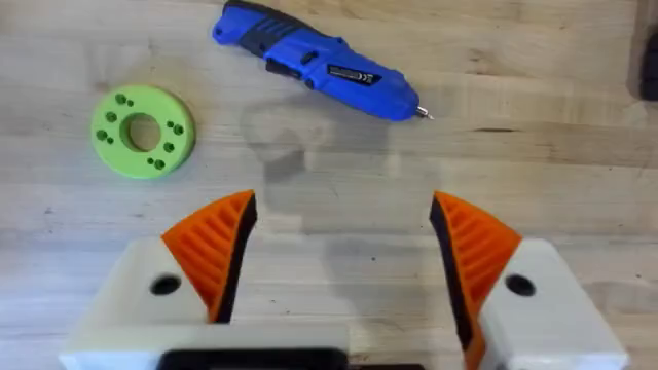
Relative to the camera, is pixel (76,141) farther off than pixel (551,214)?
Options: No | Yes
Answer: No
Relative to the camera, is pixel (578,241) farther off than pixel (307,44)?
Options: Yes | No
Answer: Yes
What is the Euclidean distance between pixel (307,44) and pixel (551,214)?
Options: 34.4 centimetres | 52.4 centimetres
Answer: 34.4 centimetres
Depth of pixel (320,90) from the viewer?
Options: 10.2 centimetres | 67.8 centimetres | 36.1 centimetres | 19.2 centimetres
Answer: 36.1 centimetres
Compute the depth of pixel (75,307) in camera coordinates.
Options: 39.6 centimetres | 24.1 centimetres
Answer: 39.6 centimetres
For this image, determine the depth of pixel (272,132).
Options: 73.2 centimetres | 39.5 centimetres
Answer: 39.5 centimetres
